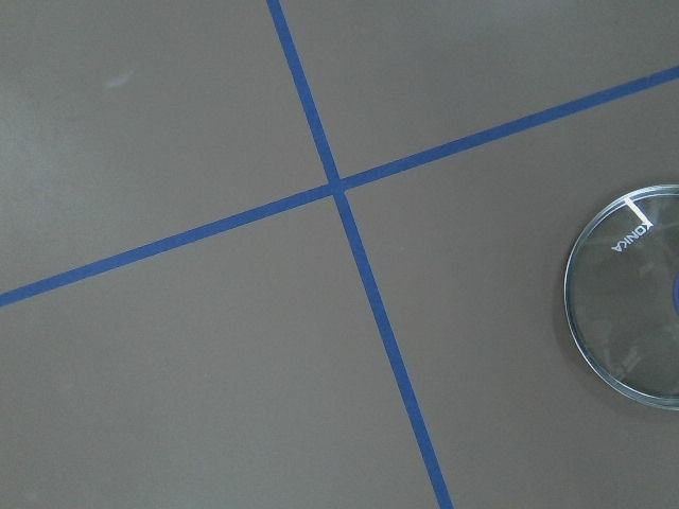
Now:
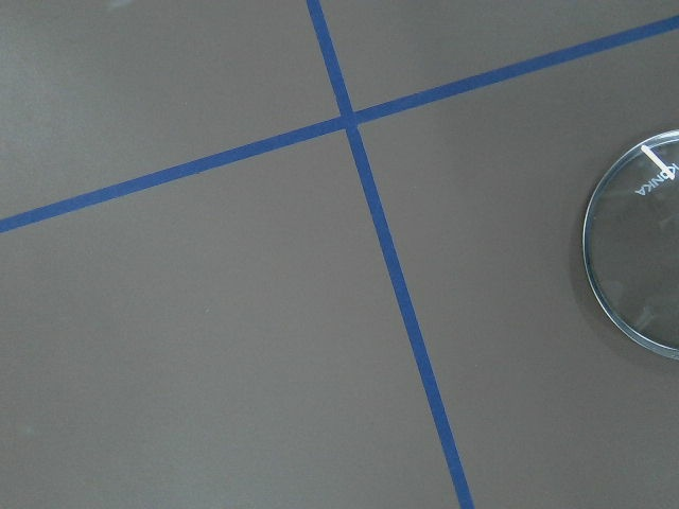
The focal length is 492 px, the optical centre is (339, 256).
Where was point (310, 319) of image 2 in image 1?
[305, 379]
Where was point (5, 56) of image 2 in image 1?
[8, 136]
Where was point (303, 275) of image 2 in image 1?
[298, 336]
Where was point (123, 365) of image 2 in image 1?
[126, 430]
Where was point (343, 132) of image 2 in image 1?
[331, 198]
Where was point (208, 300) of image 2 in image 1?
[206, 364]
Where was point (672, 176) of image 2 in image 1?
[650, 227]
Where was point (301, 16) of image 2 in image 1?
[288, 90]
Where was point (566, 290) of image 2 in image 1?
[550, 342]
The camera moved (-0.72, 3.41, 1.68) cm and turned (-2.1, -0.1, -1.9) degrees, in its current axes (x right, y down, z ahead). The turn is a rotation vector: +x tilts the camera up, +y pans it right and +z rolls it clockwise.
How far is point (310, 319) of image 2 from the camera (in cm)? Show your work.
Match in image 1: (305, 379)
Lens distortion: small
Corrected for the turn = (305, 379) rotated by (2.1, 0.1, 1.9) degrees = (302, 359)
Shift in y = 359 - 319 = 40 px
Pixels from centre = 359 - 256 = 103 px
Depth = (focal length · move down - pixels from centre · move ahead) / shift = (492 · 3.41 - 103 · 1.68) / 40 = (1677.72 - 173.04) / 40 = 1504.68 / 40 = 37.6 cm
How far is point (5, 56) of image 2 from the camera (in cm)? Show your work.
Match in image 1: (8, 136)
Lens distortion: small
Corrected for the turn = (8, 136) rotated by (2.1, 0.1, 1.9) degrees = (10, 106)
Shift in y = 106 - 56 = 50 px
Pixels from centre = 106 - 256 = -150 px
Depth = (focal length · move down - pixels from centre · move ahead) / shift = (492 · 3.41 - (-150) · 1.68) / 50 = (1677.72 - (-252)) / 50 = 1929.72 / 50 = 38.6 cm
